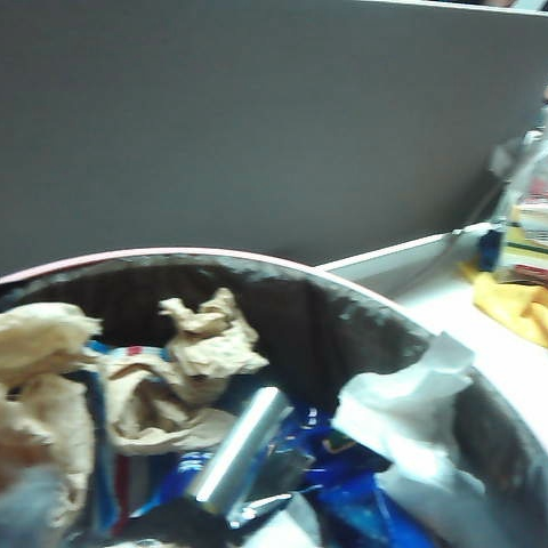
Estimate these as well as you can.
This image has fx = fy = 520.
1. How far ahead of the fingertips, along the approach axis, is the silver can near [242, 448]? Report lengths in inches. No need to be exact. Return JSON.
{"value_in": 2}
